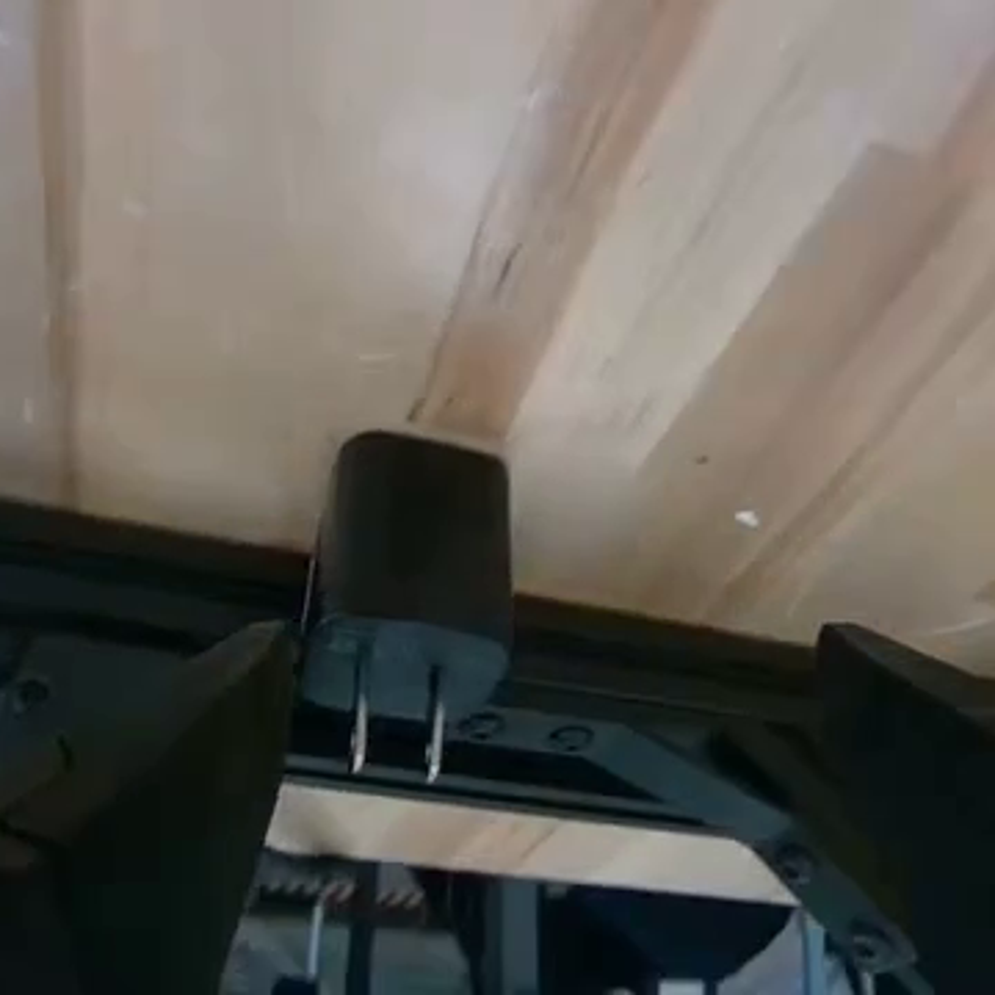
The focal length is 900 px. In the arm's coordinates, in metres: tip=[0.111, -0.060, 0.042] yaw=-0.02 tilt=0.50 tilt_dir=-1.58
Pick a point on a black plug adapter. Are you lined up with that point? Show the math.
Black plug adapter: pixel (413, 565)
Where the gripper would land: (537, 372)
Gap right in the image ≈ -0.021 m
Gap up in the image ≈ -0.020 m
Image right, in the arm's axes = (cos(yaw), sin(yaw)) = (cos(-0.02), sin(-0.02)) = (1.000, -0.020)
Image up, in the arm's axes = (-sin(yaw), cos(yaw)) = (0.020, 1.000)
Move = gap right × image right + gap up × image up = -0.021 × (1.000, -0.020) + (-0.020) × (0.020, 1.000) = (-0.021, -0.020) m
Goal = tip + move = (0.111, -0.060) + (-0.021, -0.020) = (0.090, -0.080) m
Length of the move = √((-0.021)² + (-0.020)²) = 0.029 m
Lined up (within 0.02 m)? 0.029 ≥ 0.02, so no
